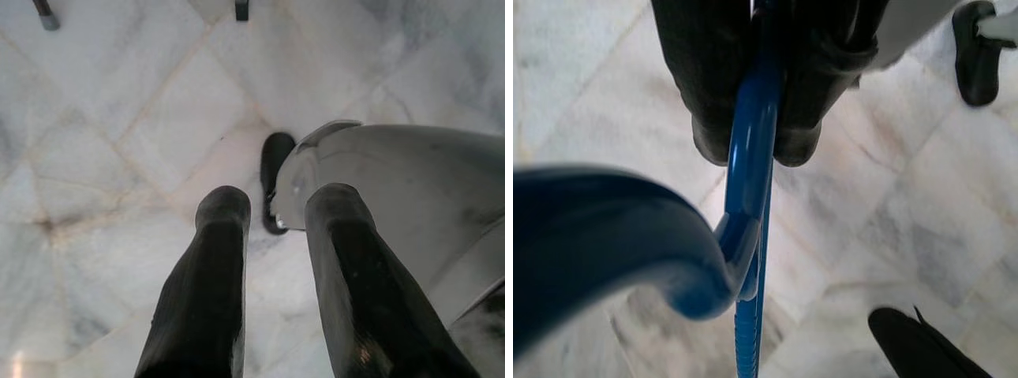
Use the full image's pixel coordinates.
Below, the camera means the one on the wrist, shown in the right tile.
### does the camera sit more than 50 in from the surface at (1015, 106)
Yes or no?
no

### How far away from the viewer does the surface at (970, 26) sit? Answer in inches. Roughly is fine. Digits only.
22

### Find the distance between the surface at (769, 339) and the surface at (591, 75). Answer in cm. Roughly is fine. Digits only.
64

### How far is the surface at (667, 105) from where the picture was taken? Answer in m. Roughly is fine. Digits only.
0.60

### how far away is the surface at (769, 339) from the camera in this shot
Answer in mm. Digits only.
646

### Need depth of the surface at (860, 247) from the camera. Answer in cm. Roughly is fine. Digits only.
62

